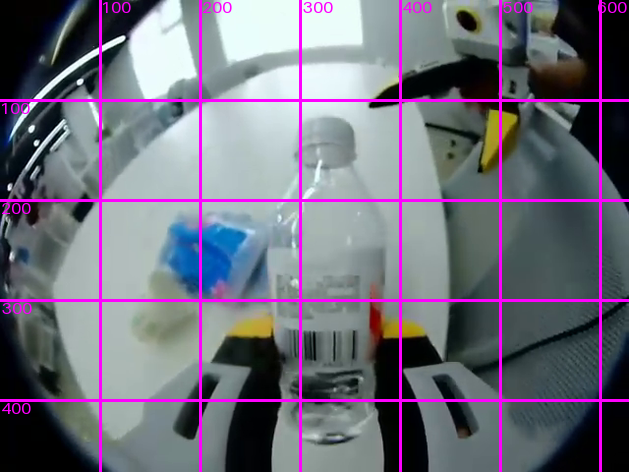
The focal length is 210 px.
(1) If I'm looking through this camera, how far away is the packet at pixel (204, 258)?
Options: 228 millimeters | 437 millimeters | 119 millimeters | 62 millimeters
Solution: 228 millimeters
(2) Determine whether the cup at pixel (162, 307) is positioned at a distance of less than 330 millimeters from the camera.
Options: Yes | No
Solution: Yes
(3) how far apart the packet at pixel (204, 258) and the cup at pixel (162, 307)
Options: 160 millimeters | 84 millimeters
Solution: 84 millimeters
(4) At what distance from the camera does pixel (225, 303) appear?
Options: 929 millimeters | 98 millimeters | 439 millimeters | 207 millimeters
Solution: 207 millimeters
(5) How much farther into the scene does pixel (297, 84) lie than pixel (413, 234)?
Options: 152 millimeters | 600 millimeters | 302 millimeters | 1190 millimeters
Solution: 600 millimeters
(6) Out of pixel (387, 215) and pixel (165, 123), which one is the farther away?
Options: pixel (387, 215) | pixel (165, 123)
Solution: pixel (165, 123)
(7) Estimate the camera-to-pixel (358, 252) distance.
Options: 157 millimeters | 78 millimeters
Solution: 78 millimeters
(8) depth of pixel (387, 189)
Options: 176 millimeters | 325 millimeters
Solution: 325 millimeters
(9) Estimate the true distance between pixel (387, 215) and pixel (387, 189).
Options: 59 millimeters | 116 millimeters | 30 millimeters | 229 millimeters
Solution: 59 millimeters
